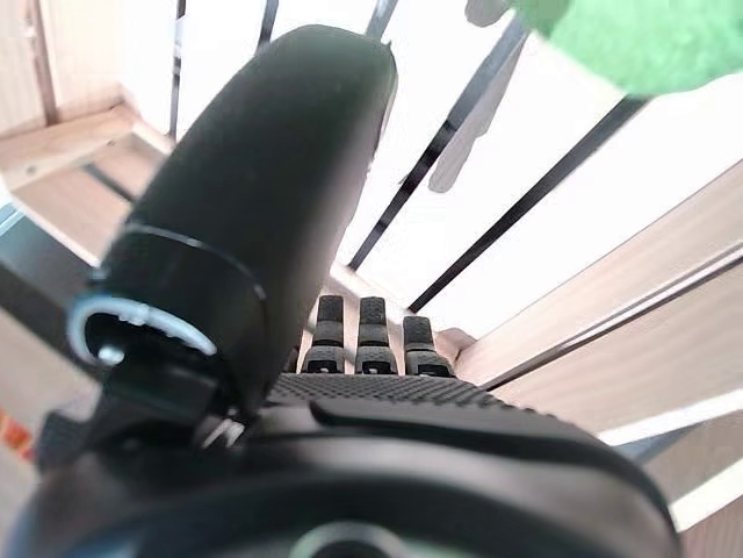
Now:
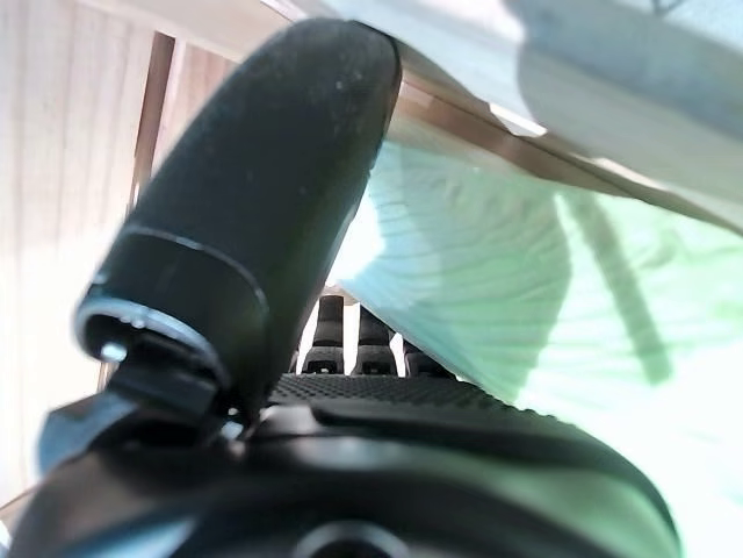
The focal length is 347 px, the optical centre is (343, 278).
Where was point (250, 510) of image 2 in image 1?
on the gripper
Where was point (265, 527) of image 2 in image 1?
on the gripper
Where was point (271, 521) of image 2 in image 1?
on the gripper
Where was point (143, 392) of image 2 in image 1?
on the gripper
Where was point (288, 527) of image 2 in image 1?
on the gripper
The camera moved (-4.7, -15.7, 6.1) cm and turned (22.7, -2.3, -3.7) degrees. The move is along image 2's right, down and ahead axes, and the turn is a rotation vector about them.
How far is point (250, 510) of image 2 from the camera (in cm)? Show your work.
Match in image 1: it moves with the camera, so can't triangulate
Depth by eye ≈ 4.3 cm
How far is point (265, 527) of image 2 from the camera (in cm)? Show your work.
Match in image 1: it moves with the camera, so can't triangulate
Depth by eye ≈ 4.2 cm
